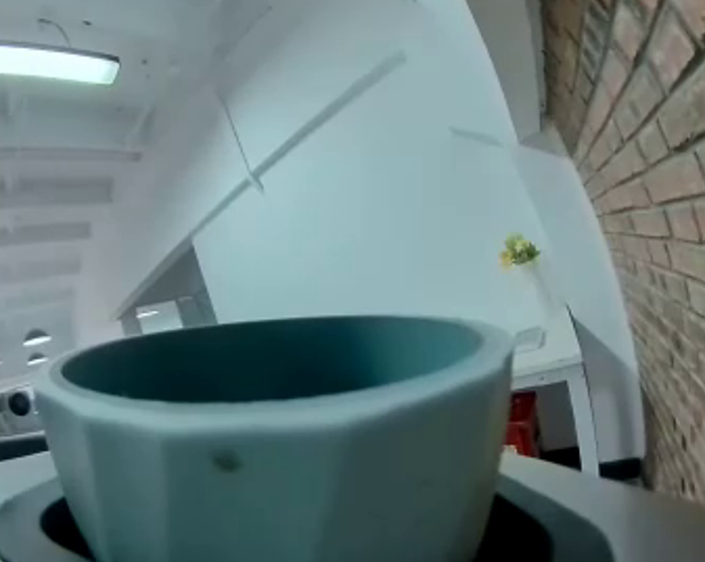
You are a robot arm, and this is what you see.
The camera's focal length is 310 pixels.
Does point [130, 13] appear deeper in the image than the cup @ [285, 510]?
Answer: yes
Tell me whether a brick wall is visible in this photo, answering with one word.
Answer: Yes
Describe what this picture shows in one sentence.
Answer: A wide-angle view of a room shows a faceted blue-green container up close, with a white wall, a brick wall, a white table and a yellow-green plant behind it.
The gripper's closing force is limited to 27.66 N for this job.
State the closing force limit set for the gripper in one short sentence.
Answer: The closing force limit is 27.66 N.
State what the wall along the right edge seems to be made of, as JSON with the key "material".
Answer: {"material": "brick"}
